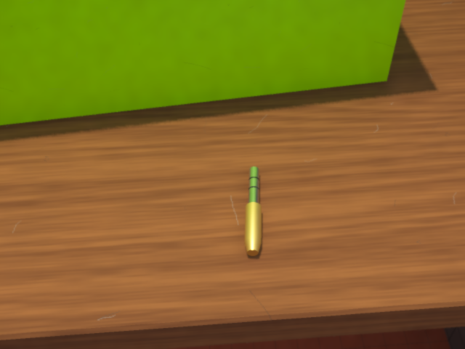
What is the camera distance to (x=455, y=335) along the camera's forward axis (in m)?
1.224

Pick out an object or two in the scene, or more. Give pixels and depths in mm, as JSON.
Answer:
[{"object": "plug", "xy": [253, 214], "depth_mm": 364}]

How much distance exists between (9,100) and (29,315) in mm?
148

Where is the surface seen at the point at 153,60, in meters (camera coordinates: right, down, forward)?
(-0.050, -0.072, 0.404)

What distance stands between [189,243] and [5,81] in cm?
15.7

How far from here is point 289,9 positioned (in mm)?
391

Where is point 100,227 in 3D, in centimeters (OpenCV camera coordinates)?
(-7.7, 3.1, 37.0)

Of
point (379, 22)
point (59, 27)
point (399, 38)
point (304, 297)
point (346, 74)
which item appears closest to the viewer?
point (304, 297)

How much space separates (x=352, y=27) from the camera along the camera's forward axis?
1.346 feet

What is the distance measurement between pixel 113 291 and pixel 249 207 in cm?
9.0

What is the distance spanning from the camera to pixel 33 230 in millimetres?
369

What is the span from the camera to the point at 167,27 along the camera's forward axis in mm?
387

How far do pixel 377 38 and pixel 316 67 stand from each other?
0.044m

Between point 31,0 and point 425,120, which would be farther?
point 425,120

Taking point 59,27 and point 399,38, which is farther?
point 399,38

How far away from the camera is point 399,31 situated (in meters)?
0.491

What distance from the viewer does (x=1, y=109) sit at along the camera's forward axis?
1.357 ft

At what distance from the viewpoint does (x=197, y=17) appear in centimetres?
38.5
